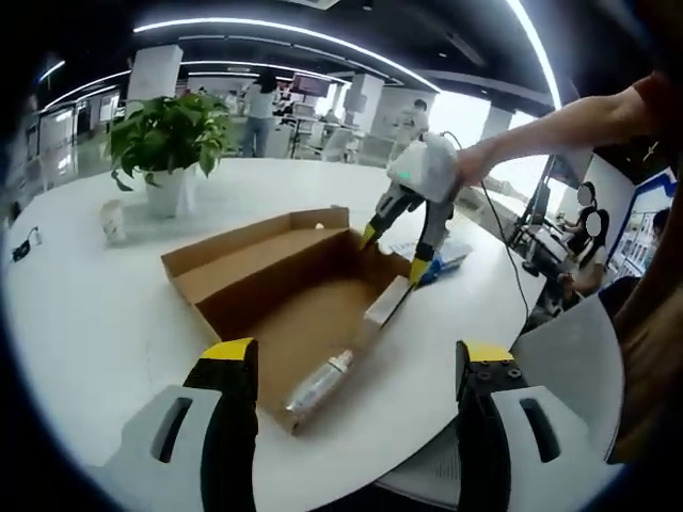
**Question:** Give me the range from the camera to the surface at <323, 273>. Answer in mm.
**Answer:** 392 mm

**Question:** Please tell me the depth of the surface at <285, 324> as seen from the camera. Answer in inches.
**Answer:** 11.7 in

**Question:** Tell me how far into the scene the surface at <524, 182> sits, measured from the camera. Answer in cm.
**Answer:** 375.8 cm

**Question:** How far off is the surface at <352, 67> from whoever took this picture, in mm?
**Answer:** 4893 mm

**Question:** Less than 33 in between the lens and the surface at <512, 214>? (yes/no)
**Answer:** no

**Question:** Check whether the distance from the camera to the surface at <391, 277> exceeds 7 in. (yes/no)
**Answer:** yes

